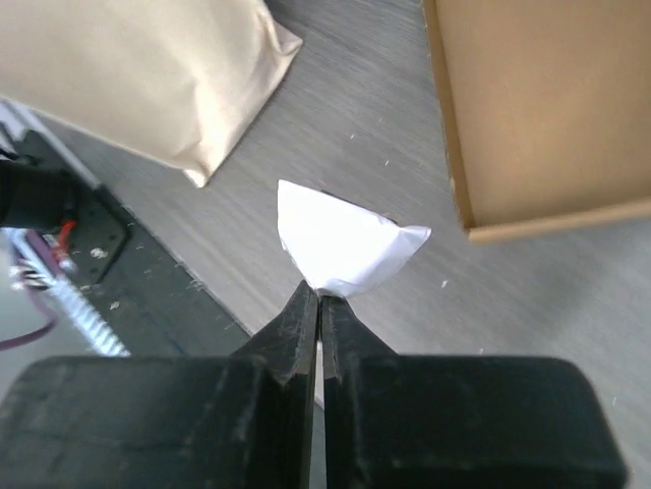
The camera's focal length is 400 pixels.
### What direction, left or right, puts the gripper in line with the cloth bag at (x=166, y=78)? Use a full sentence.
To line up with the cloth bag at (x=166, y=78), the gripper must shift left.

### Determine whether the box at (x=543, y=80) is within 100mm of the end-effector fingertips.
No.

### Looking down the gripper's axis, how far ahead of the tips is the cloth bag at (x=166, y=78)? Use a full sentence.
Measured along the approach axis, the fingertips are short of the cloth bag at (x=166, y=78) by 177mm.

